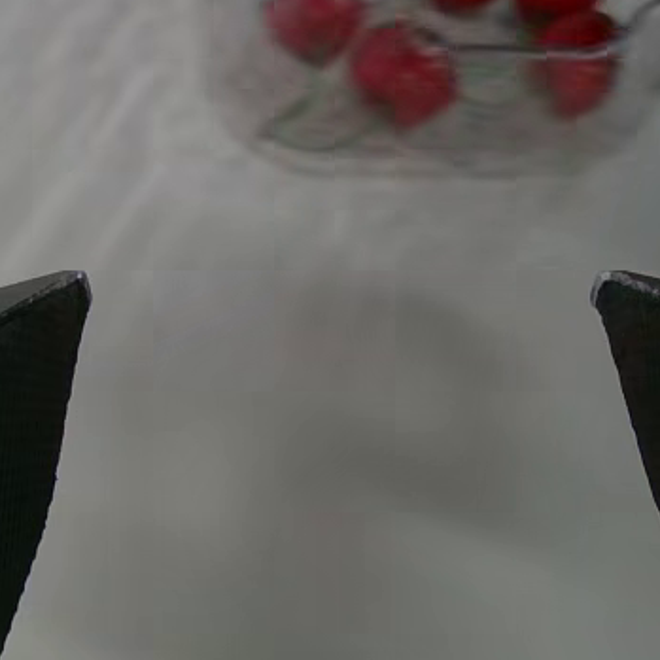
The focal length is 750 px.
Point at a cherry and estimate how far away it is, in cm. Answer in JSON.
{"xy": [401, 70], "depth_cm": 23.7}
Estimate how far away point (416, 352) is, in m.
0.188
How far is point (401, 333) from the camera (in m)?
0.191
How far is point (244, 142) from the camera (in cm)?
22.5
